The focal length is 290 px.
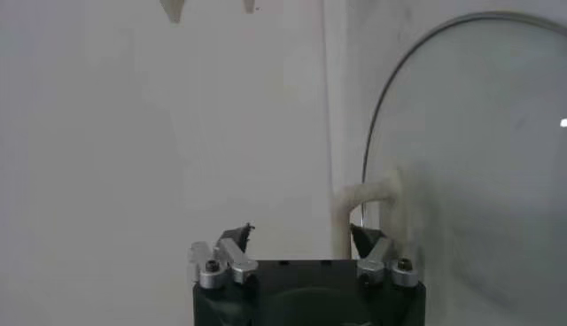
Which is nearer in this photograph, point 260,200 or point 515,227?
point 515,227

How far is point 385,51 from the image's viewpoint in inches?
10.42

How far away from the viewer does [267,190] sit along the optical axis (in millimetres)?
536

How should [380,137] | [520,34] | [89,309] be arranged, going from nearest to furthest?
[520,34] < [380,137] < [89,309]

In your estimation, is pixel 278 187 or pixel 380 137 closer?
pixel 380 137

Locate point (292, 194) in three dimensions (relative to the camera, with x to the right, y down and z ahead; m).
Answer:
(0.014, 0.055, 0.537)

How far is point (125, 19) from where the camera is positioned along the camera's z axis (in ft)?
1.691

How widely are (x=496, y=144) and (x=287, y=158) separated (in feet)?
1.333

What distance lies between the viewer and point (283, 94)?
0.540 m

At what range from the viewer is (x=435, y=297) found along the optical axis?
0.666ft

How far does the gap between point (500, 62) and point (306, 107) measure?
40.5 centimetres

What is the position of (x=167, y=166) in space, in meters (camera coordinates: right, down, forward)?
(-0.210, 0.003, 0.520)

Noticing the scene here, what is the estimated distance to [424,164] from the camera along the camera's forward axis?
211 mm

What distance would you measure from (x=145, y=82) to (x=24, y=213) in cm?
30.4

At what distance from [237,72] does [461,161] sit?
44.4 cm

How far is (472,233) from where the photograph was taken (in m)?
0.165

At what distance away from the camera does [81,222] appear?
0.502 metres

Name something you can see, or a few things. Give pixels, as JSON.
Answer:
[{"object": "handle", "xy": [365, 197]}]
